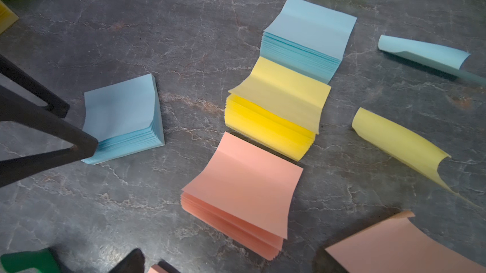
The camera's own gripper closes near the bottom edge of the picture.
The side of the gripper that the curled page at pixel x=442, y=57 is on is the right.
To aim the arm at the blue page at pixel x=319, y=28, jog it 9 centimeters to the right and 11 centimeters up.
The depth of the blue page at pixel x=319, y=28 is 20 centimeters.
